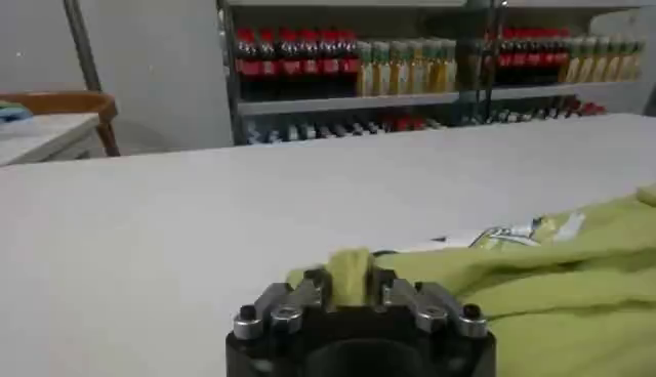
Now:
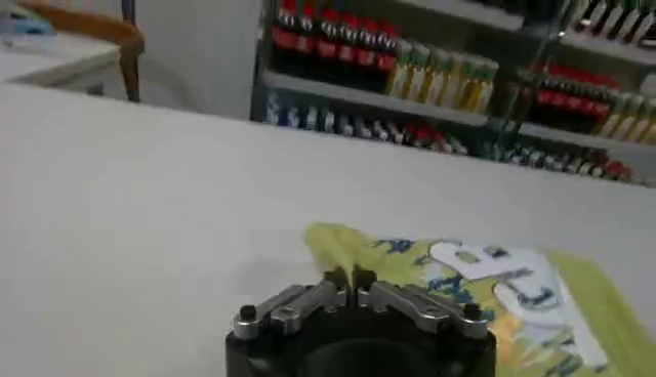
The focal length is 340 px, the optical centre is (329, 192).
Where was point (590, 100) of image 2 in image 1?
[548, 53]
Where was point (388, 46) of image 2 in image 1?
[349, 49]
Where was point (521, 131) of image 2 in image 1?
[493, 97]
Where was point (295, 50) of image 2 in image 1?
[262, 76]
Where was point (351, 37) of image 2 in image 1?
[312, 50]
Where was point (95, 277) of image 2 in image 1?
[154, 310]
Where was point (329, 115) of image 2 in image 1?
[309, 128]
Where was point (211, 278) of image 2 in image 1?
[260, 285]
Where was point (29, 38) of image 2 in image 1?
[9, 125]
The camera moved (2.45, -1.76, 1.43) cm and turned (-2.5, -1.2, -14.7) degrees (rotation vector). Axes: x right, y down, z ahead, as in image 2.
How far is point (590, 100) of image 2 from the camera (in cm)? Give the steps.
Match in image 1: (548, 53)
Lens distortion: small
Without the rotation = (548, 53) rotated by (2.5, 1.2, 14.7) degrees = (593, 97)
Parallax in x = 593 - 590 = 3 px, too small to triangulate
Depth by eye ≈ 140.6 cm
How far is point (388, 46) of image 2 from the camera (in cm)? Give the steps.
Match in image 1: (349, 49)
Lens distortion: small
Without the rotation = (349, 49) rotated by (2.5, 1.2, 14.7) degrees = (395, 42)
Parallax in x = 395 - 388 = 7 px, too small to triangulate
Depth by eye ≈ 121.6 cm
